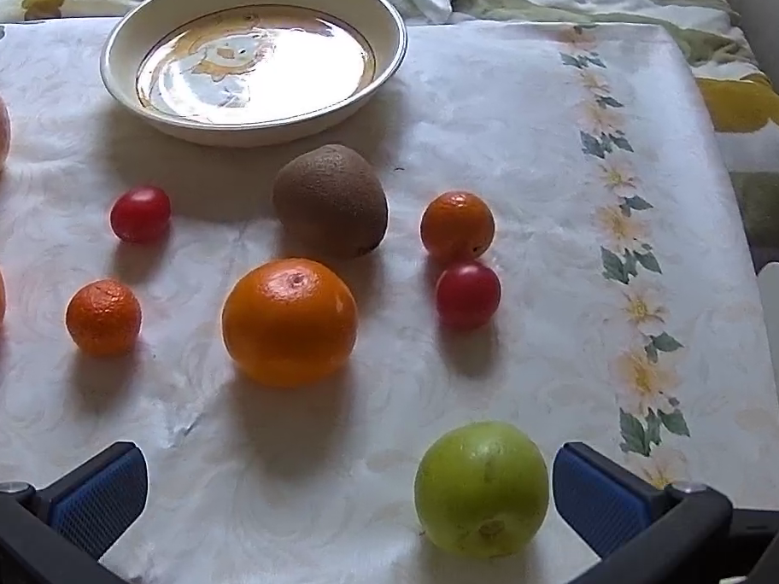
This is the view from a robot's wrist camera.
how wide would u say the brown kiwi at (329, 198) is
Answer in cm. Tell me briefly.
Somewhere near 5.2cm.

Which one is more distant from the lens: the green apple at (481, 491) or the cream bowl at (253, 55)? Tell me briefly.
The cream bowl.

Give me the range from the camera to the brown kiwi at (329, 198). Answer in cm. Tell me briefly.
Approximately 30.2cm.

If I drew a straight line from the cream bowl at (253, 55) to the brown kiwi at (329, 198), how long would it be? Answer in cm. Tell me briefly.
About 17.4cm apart.

